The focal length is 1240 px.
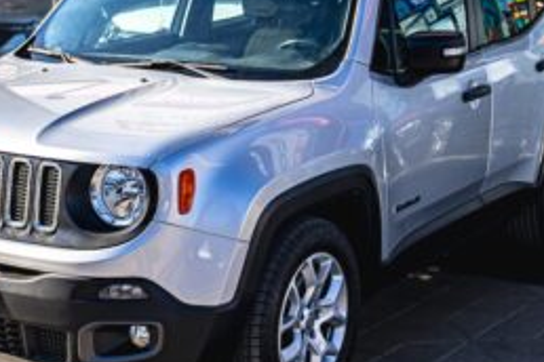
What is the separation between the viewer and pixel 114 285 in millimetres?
4087

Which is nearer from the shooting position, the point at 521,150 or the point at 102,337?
the point at 102,337

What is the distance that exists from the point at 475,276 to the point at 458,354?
139cm

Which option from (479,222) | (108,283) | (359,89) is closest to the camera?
(108,283)

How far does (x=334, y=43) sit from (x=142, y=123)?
1098 millimetres

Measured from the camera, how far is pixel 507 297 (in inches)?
259

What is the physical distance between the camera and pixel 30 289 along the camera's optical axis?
4136mm

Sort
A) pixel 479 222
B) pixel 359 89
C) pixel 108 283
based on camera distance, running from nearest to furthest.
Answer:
pixel 108 283
pixel 359 89
pixel 479 222

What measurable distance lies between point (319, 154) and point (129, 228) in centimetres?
86

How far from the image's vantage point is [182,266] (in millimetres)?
4133

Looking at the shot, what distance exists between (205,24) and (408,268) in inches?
54.6

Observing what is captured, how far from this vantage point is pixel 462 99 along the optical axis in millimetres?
5736

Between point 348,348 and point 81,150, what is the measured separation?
144cm

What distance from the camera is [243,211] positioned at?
423 centimetres

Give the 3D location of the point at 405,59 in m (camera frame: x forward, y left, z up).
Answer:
(5.25, -0.57, 0.51)

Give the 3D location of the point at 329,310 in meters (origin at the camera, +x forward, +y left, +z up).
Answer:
(4.81, -0.22, -0.50)

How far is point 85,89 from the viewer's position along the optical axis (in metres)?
4.77

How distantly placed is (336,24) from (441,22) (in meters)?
0.81

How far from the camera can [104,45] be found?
5.45 meters

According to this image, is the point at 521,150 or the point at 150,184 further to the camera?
the point at 521,150

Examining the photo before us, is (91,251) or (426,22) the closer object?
(91,251)

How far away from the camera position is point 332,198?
4.73m

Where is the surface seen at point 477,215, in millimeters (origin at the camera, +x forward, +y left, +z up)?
(6150, -1010, -169)
